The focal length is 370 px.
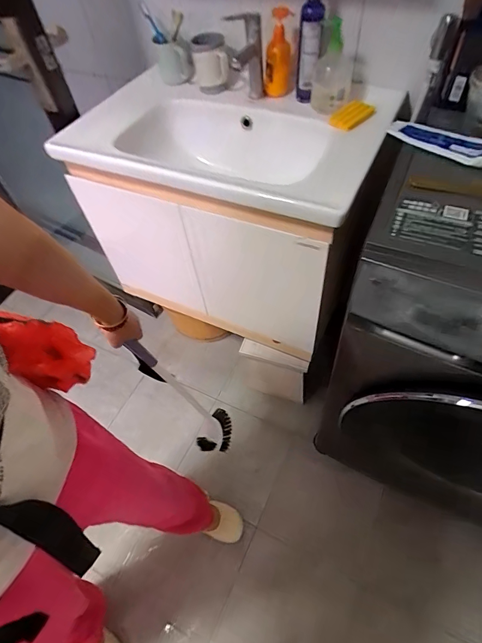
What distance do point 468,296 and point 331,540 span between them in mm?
897

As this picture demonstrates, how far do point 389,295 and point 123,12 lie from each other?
3.837ft

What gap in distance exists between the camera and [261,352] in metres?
1.156

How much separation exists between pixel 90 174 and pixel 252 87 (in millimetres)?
485

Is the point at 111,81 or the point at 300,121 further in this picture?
the point at 111,81

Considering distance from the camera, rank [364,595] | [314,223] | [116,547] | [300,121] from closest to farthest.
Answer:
[314,223] < [300,121] < [364,595] < [116,547]

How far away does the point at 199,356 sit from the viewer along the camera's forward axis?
1.425 m

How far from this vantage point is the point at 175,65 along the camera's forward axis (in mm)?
991

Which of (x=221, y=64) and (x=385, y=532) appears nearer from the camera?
(x=221, y=64)

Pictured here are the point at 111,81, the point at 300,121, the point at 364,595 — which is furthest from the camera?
the point at 111,81

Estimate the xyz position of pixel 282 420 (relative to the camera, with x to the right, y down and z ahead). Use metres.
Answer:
(0.143, 0.344, 1.275)

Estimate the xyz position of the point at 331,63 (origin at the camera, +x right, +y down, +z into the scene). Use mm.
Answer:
(190, -541, 771)

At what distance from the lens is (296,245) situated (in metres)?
0.725

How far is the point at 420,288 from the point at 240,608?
993mm

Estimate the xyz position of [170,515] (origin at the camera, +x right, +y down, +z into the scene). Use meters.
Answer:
(-0.170, 0.465, 0.881)

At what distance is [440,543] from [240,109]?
4.187 feet

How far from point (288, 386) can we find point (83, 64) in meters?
1.312

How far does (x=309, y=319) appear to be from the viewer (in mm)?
911

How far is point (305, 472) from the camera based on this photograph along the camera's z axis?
1166 mm

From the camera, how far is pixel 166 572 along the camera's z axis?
1.055 meters

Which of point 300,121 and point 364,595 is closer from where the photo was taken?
point 300,121

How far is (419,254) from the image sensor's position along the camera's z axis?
0.494 m

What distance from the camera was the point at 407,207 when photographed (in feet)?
1.822
